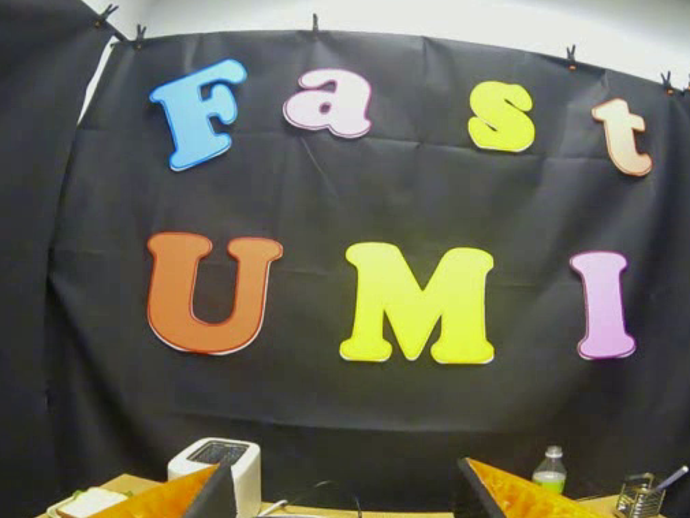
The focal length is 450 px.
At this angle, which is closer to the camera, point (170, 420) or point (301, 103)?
point (170, 420)

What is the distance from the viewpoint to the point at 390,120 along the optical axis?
3.416ft

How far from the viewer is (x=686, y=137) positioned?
3.220ft

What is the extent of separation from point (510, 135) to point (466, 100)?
156mm

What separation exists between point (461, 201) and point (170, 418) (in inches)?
34.12

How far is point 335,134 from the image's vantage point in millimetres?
1039

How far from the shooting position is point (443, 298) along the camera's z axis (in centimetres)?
94.3

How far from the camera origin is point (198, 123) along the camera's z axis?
1.045 m

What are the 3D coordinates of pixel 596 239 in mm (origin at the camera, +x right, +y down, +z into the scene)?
(614, -60, 944)

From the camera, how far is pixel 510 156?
101.0 cm

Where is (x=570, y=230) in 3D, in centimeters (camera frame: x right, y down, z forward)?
(54.4, -8.4, 95.6)

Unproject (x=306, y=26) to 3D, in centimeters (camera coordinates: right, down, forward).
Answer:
(-12.4, -83.2, 119.4)

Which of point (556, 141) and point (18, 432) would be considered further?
point (556, 141)

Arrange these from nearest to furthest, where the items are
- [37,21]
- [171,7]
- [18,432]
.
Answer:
[18,432] < [37,21] < [171,7]

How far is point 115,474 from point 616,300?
126.9 cm

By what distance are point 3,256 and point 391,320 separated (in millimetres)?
880

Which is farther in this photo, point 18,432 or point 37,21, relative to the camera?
point 37,21

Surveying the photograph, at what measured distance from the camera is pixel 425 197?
997 millimetres

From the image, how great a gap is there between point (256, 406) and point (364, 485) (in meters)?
0.305

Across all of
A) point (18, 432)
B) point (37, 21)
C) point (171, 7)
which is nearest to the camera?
point (18, 432)

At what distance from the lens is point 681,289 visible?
876mm

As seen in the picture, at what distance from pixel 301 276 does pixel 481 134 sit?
0.602 m

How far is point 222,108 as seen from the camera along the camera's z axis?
105.5 centimetres
